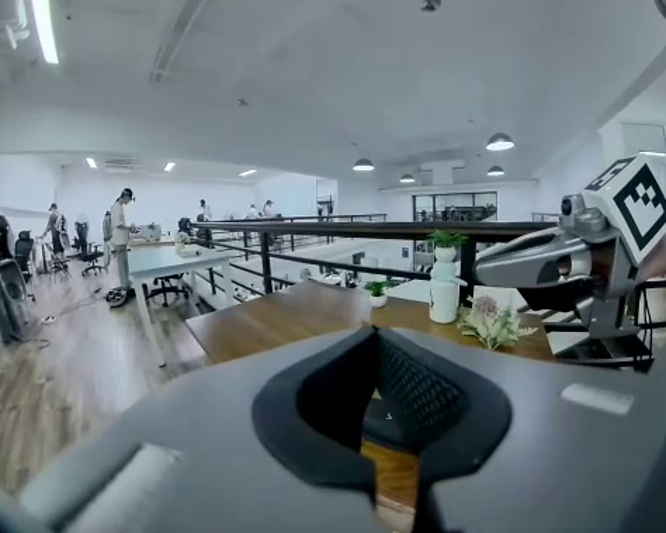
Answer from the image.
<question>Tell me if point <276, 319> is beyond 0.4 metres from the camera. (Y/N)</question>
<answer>Y</answer>
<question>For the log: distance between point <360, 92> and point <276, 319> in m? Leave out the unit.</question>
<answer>4.15</answer>
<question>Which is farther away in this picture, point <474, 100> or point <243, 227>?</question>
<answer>point <474, 100></answer>
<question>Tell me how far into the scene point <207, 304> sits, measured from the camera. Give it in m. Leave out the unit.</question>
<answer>2.52</answer>
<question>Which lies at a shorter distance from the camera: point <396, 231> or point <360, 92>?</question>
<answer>point <396, 231></answer>
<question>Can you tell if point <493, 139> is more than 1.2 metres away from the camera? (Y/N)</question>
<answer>Y</answer>
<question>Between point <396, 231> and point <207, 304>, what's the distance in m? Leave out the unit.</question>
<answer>2.54</answer>
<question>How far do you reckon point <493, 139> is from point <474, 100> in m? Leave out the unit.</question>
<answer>0.96</answer>
